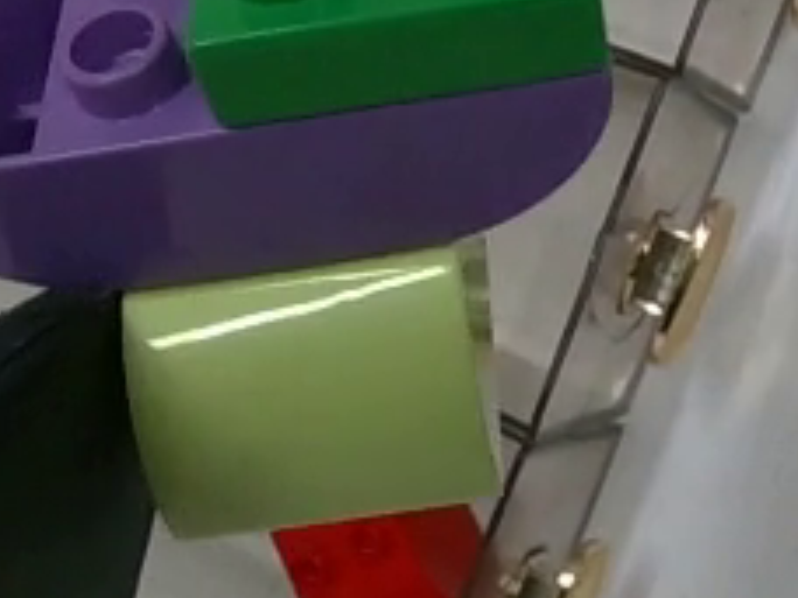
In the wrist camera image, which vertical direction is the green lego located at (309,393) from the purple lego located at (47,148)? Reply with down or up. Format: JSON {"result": "down"}
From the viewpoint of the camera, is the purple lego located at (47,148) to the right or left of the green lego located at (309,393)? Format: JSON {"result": "left"}
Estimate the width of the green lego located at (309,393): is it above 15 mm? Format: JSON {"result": true}
